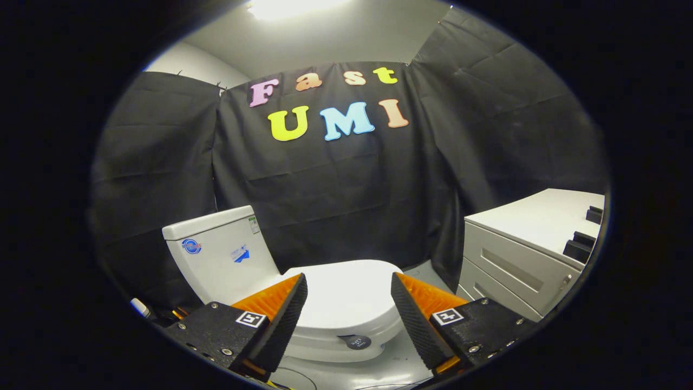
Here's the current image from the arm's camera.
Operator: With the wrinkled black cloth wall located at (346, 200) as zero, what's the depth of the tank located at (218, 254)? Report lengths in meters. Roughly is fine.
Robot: -0.74
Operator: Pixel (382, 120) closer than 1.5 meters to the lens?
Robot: Yes.
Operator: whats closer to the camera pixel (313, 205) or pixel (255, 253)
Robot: pixel (255, 253)
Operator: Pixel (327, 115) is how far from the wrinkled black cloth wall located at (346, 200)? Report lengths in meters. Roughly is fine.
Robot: 0.73
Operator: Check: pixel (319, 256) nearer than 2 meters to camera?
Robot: Yes.
